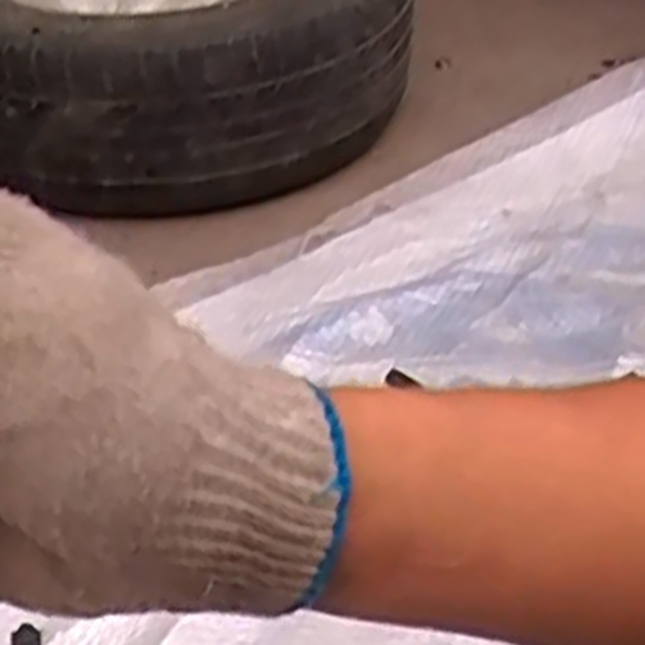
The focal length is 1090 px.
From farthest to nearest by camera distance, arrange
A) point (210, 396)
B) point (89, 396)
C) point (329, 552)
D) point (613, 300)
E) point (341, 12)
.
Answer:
point (341, 12) > point (613, 300) > point (329, 552) > point (210, 396) > point (89, 396)

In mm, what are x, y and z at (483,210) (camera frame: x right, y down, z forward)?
(179, -125, 1224)

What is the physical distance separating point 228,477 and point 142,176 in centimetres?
99.9

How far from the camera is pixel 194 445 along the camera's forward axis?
0.688 feet

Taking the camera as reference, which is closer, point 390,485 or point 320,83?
point 390,485

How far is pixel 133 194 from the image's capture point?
3.966 feet

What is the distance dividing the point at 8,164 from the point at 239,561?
43.82 inches

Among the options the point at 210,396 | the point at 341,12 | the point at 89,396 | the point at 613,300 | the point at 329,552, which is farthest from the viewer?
the point at 341,12

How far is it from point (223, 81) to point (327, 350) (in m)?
0.31

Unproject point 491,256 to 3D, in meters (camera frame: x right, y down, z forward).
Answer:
(0.178, -0.070, 1.157)

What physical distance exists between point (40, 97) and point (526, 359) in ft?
1.86

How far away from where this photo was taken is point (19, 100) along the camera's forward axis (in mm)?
1143

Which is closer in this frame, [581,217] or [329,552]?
[329,552]

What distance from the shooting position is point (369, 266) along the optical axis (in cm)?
114.4

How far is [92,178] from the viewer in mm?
1186

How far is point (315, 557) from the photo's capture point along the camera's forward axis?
0.24 metres

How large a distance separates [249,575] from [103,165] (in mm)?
980

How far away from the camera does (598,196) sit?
1.23 meters

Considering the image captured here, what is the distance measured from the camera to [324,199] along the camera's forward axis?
1.27 metres

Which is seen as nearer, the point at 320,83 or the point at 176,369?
the point at 176,369

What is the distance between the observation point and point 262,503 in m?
0.23

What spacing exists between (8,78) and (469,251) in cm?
51.8

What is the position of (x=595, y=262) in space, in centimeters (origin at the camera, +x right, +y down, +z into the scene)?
(28.7, -6.3, 116.2)
